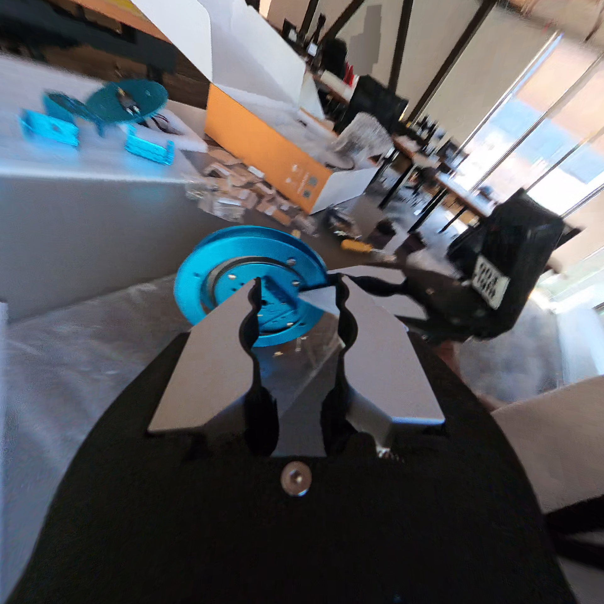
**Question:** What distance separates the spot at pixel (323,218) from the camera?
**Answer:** Approx. 50.8 cm.

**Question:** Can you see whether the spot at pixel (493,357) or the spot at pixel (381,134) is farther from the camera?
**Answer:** The spot at pixel (493,357).

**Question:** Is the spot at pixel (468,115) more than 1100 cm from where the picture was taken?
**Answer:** Nope.

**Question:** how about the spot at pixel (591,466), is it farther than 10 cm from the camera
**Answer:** Yep.

